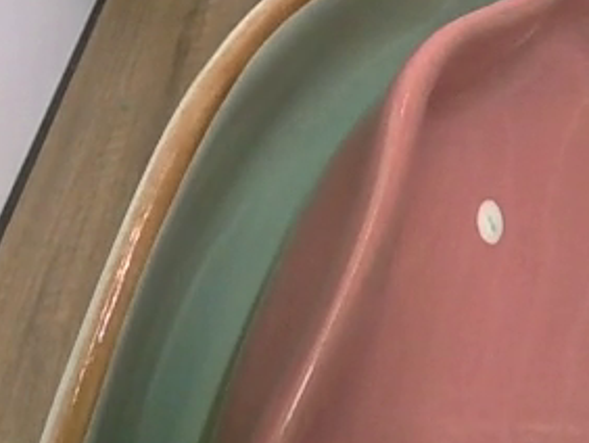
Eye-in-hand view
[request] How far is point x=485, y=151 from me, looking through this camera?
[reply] 11.3 centimetres
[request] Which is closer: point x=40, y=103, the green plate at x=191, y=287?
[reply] the green plate at x=191, y=287
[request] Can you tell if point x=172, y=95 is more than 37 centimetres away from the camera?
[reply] yes
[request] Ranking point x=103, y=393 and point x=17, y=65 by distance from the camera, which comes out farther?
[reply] point x=17, y=65
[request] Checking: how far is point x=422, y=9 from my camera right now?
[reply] 11.8 centimetres
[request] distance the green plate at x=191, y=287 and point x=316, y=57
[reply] 3.2 centimetres
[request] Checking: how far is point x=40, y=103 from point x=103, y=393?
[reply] 51.6 centimetres
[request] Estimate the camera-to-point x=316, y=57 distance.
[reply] 9.9 centimetres
